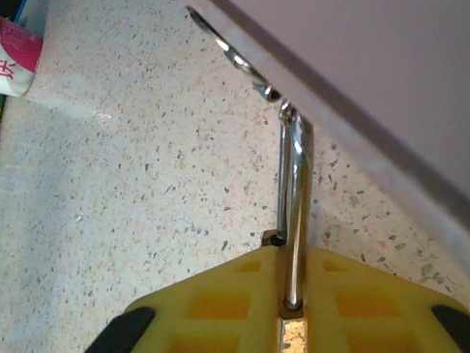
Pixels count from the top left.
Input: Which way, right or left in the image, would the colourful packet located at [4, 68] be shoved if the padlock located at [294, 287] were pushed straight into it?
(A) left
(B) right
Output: A
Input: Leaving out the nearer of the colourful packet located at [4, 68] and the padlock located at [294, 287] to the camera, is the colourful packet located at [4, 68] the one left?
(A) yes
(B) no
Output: A
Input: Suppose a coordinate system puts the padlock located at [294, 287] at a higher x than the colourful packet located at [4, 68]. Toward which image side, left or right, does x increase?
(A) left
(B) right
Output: B
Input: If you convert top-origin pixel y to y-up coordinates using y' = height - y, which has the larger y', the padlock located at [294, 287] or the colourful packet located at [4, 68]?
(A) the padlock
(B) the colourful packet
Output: B
